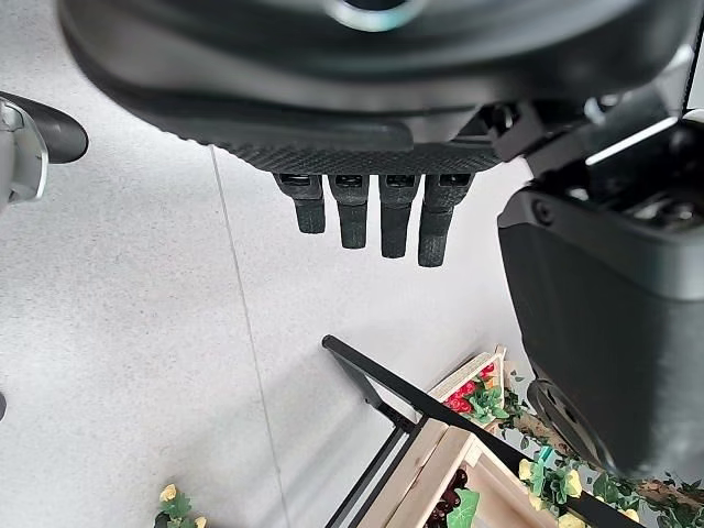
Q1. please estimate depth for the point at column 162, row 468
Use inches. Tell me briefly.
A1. The camera is 22.9 inches from the point at column 162, row 468.

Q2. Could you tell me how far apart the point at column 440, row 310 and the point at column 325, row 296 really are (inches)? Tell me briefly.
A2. ~18.7 inches

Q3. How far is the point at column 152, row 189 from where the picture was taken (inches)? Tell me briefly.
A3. It's about 19.5 inches away.

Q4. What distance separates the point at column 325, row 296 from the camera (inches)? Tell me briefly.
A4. Close to 29.5 inches.

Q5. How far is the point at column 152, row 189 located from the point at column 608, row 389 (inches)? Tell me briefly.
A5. Around 23.0 inches, point to point.

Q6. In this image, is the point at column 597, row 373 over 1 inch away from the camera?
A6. Yes.

